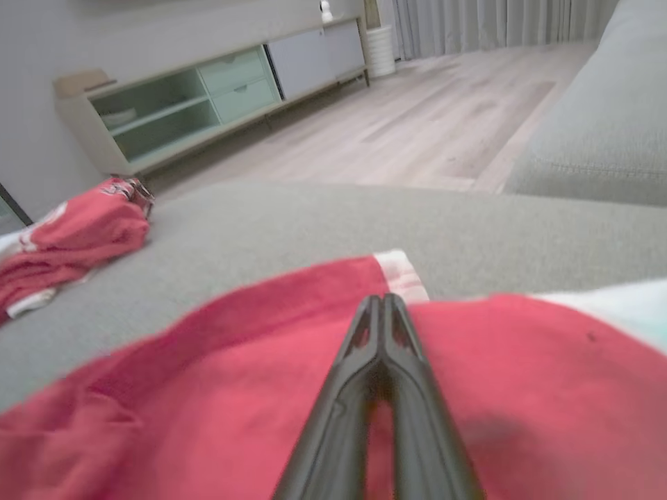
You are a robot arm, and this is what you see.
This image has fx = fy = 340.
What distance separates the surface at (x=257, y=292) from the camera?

Approx. 4.9 inches

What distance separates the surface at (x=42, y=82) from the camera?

Approx. 69.5 inches

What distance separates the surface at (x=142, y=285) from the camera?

Approx. 11.4 inches

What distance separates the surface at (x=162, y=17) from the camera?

Approx. 81.3 inches

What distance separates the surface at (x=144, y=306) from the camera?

Approx. 10.2 inches

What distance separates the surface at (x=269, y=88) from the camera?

Approx. 87.2 inches

